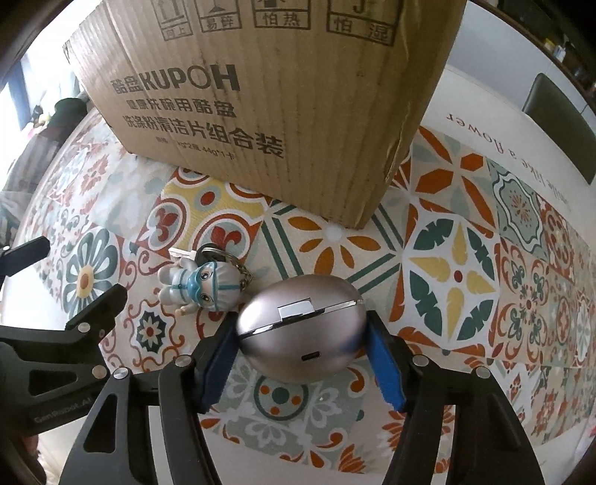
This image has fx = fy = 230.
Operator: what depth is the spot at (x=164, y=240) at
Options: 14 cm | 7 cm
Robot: 14 cm
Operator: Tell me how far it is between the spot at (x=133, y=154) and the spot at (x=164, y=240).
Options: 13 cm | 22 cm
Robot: 13 cm
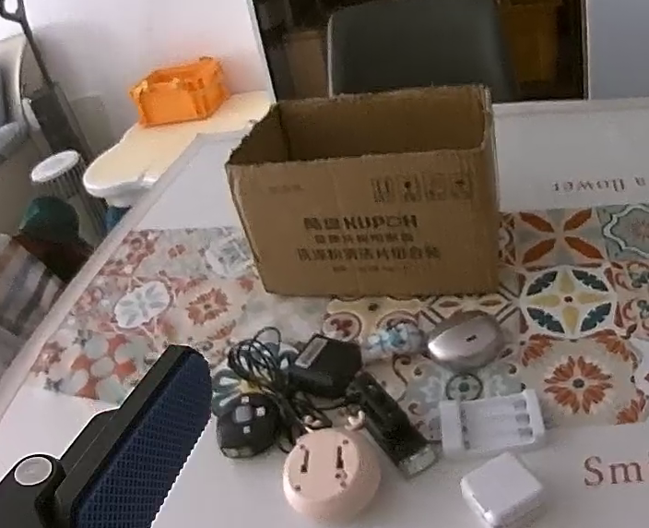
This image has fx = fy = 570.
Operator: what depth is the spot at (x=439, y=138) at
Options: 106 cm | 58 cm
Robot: 58 cm
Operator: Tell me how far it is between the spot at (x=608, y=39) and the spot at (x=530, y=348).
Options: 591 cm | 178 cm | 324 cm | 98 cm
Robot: 98 cm
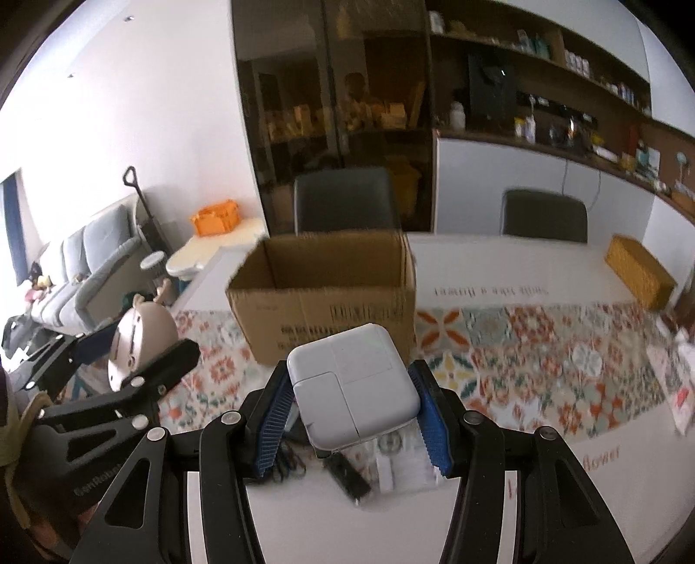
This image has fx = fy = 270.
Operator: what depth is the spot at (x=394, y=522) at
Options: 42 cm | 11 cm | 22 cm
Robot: 22 cm
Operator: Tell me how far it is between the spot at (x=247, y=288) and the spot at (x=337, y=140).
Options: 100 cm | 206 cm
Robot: 100 cm
